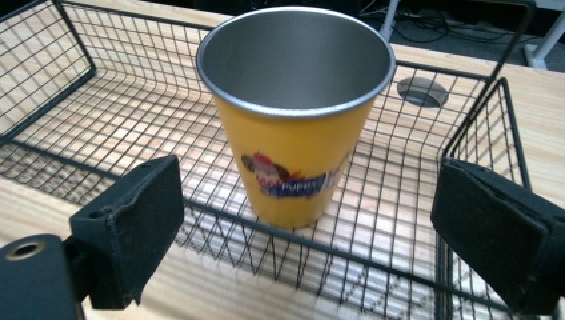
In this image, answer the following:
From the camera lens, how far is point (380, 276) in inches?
6.97

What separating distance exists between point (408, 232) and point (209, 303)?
134 millimetres

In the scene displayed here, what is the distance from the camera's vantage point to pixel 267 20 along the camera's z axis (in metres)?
0.154

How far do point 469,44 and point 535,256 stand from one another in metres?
1.858

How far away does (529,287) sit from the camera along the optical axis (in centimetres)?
6.1

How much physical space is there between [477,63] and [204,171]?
1.042 feet

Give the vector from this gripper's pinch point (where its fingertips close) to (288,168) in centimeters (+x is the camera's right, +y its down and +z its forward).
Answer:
(-0.6, -0.3, 1.7)

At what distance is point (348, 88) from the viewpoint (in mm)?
163

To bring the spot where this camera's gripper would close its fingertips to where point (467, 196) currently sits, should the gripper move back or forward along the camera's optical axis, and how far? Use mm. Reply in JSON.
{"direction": "back", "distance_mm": 38}

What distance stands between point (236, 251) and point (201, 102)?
15.6 centimetres

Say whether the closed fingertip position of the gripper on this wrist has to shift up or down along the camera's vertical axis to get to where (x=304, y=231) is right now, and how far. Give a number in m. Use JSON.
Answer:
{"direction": "down", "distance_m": 0.042}

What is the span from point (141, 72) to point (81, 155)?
0.119m

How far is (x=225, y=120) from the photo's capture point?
125mm

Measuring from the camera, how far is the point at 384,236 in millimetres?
192

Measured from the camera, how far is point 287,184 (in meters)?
0.142

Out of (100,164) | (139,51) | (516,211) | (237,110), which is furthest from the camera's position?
(139,51)

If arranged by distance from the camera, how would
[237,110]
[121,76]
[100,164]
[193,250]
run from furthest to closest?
[121,76] → [100,164] → [193,250] → [237,110]

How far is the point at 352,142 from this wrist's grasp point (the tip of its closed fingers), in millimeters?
34

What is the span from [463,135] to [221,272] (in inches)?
7.77

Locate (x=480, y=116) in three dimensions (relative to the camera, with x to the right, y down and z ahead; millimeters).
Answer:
(188, -41, 272)

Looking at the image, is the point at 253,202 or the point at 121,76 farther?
the point at 121,76

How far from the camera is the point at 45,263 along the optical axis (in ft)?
0.165

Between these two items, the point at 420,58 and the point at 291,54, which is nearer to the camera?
the point at 291,54

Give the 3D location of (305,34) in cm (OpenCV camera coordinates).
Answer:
(1.3, -7.0, 16.0)

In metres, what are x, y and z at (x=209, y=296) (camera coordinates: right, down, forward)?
(-0.043, 0.081, 0.171)

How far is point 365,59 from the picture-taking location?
146 mm

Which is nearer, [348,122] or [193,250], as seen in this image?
[348,122]
